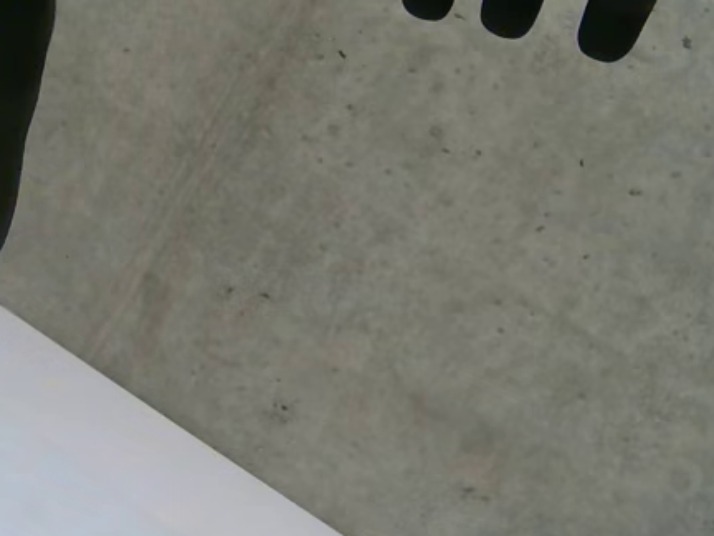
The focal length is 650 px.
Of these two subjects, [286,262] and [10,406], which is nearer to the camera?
[10,406]

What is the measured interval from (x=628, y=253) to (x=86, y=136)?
1.901 feet

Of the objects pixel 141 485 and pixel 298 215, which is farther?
pixel 298 215

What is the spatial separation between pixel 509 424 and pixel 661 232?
23.8 centimetres

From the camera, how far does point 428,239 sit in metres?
0.665

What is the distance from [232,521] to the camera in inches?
22.64

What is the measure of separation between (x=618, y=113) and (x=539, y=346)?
9.50 inches

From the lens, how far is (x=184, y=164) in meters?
0.687

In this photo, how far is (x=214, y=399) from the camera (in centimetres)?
69.2

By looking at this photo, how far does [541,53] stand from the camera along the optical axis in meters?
0.649

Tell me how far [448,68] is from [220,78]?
0.787 ft

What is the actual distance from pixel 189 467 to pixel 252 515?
75 millimetres

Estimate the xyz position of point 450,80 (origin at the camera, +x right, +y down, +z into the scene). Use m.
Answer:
(0.094, -0.191, 0.658)

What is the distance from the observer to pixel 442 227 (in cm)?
66.3

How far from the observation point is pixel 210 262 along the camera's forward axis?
0.688 meters

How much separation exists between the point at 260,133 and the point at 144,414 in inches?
12.45

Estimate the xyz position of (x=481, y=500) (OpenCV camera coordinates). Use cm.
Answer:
(12.3, 23.0, 66.8)

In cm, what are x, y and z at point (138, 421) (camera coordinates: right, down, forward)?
(-22.0, 15.3, 64.9)

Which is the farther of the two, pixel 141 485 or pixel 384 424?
pixel 384 424

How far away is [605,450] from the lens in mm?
655

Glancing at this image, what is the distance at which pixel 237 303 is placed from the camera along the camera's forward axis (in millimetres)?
686
